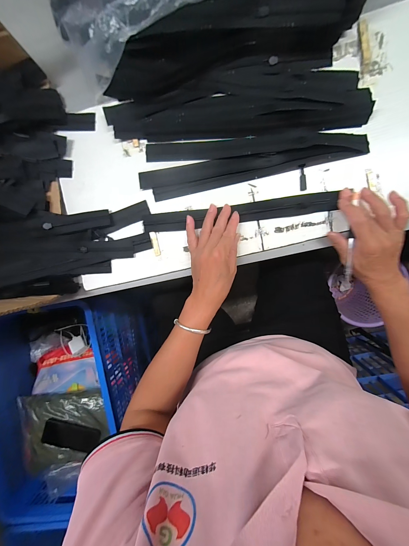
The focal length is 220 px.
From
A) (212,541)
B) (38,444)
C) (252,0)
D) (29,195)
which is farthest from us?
(38,444)

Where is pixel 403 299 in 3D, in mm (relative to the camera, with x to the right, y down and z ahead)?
(312, 41, 352)

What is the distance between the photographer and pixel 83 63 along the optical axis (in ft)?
1.15

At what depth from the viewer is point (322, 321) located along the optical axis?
1.681ft

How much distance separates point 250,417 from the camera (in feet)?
0.82

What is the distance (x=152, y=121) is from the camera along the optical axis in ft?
1.27

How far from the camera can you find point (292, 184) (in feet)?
1.22

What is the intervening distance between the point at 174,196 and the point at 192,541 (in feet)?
1.34

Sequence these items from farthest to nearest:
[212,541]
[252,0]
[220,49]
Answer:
1. [220,49]
2. [252,0]
3. [212,541]

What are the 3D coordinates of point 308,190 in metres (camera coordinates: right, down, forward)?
(0.169, -0.135, 0.366)

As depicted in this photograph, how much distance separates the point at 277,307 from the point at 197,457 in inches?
15.01

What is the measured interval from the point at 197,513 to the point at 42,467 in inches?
33.42

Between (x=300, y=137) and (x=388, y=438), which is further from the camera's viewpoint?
(x=300, y=137)

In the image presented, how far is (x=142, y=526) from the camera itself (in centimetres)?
16.8

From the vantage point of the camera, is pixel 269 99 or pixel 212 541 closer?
pixel 212 541

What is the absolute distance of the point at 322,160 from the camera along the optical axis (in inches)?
14.00

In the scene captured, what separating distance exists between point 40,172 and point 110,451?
0.45m

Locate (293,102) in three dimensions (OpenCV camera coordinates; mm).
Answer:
(140, -266, 350)

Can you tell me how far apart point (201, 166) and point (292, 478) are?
16.06 inches

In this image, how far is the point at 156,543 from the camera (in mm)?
164

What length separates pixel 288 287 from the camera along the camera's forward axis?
0.54 metres

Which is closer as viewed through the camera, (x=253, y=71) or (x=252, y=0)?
(x=252, y=0)

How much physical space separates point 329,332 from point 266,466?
14.88 inches
